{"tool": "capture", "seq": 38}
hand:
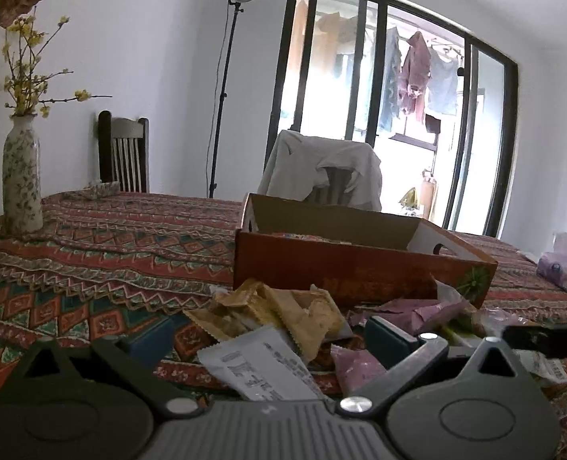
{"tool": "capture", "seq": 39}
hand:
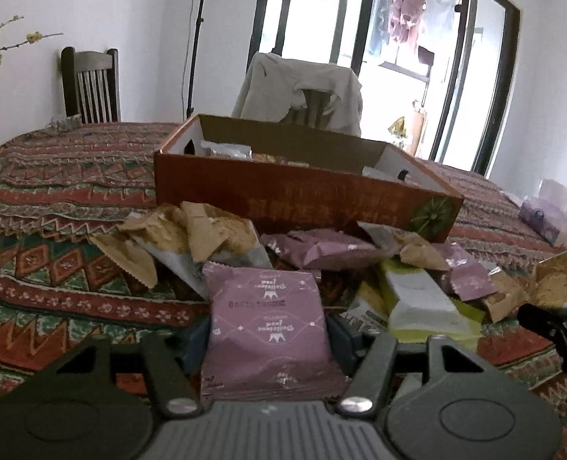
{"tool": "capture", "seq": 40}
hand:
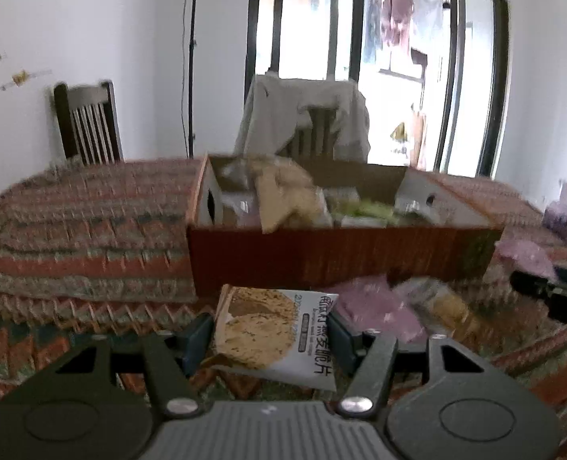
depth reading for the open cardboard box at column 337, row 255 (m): 0.240
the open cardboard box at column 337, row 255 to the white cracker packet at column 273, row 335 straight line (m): 0.123
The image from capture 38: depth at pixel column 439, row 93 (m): 2.798
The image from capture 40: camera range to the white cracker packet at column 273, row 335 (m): 0.130
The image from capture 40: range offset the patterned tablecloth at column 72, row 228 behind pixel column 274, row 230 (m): 0.119
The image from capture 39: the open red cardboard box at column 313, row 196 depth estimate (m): 0.282
